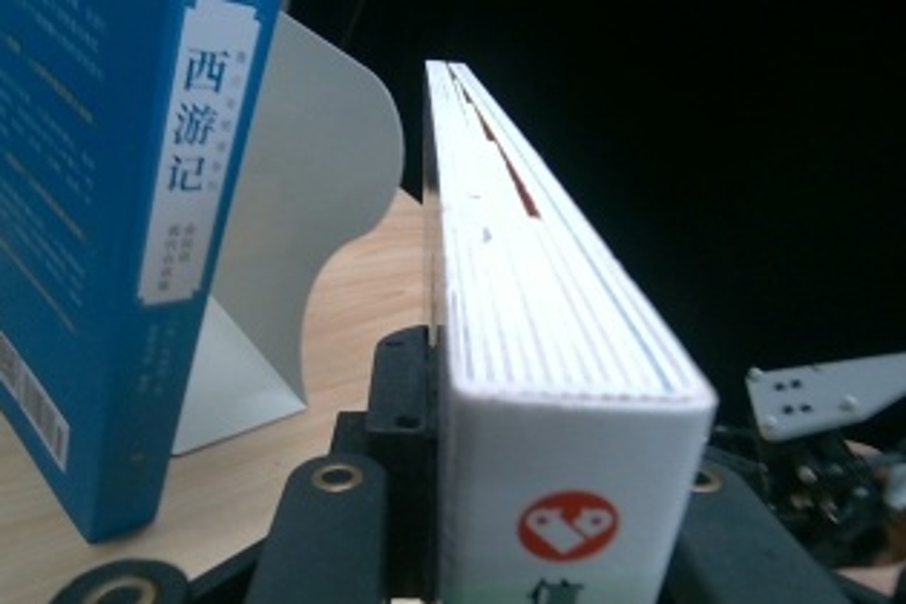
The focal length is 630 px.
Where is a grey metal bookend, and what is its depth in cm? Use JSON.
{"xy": [306, 217], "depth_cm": 31.6}
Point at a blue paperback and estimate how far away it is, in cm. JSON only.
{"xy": [47, 217], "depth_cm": 19.1}
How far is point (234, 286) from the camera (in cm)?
36.7
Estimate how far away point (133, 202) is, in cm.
15.9
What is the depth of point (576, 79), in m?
1.040
